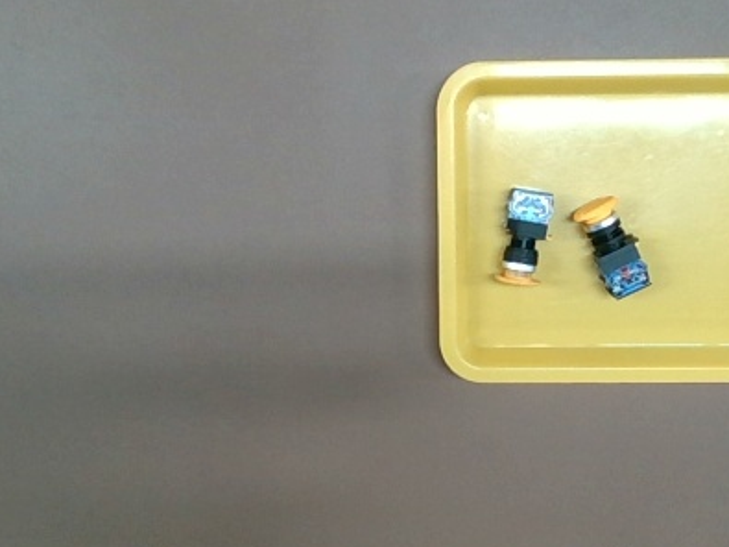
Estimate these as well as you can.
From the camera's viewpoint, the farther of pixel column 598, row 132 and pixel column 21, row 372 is pixel column 21, row 372.
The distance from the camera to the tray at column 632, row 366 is fifty-nine centimetres.
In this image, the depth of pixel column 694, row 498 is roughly sixty-three centimetres.
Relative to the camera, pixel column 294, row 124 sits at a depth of sixty-two centimetres.
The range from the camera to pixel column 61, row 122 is sixty-five centimetres.
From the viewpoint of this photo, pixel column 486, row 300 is sixty-two centimetres away.
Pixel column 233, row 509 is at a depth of sixty-nine centimetres.
